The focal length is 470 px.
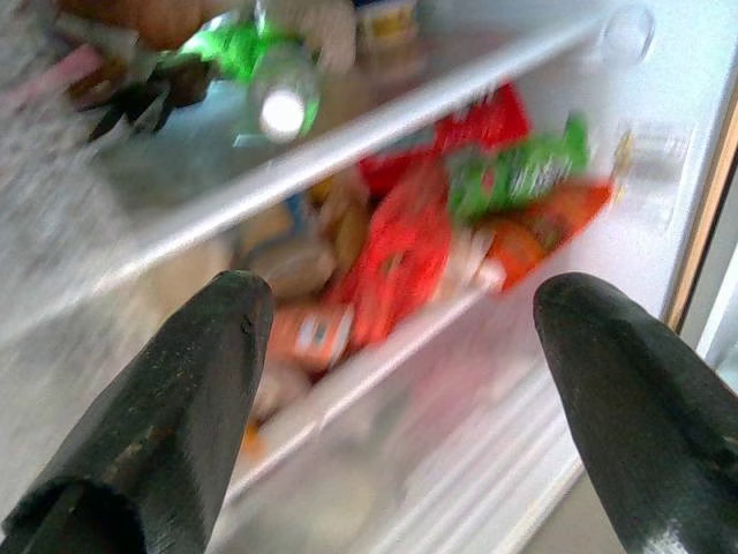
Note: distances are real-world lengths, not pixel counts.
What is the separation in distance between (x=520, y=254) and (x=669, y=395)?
0.44m

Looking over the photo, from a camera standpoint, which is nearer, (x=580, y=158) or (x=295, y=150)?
(x=295, y=150)

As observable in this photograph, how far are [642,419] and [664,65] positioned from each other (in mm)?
488

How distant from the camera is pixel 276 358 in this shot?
401mm

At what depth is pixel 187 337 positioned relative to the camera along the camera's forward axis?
0.227 ft

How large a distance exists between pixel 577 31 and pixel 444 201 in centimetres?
20.5

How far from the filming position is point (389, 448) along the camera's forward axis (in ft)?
1.76

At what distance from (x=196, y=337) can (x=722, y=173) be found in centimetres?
53.8

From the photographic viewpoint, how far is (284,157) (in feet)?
1.04

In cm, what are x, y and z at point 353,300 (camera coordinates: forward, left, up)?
(43.5, 1.7, -2.2)

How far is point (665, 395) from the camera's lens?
0.06m

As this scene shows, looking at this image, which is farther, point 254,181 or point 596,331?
point 254,181

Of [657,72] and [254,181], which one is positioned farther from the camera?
[657,72]

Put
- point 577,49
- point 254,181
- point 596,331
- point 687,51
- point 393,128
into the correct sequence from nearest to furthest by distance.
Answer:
point 596,331 < point 254,181 < point 393,128 < point 687,51 < point 577,49

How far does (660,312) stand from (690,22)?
0.32m

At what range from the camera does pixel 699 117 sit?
439mm

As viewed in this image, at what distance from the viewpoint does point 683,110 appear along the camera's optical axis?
17.49 inches

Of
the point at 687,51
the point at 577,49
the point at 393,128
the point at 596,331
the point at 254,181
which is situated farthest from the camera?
the point at 577,49

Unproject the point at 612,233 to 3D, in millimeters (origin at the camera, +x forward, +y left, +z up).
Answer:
(557, -287, 52)

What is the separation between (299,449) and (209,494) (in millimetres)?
375

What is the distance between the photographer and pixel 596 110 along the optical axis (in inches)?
19.52

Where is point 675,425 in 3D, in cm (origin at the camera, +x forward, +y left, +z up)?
(6.1, -3.9, -1.9)

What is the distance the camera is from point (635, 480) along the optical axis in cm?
6.9
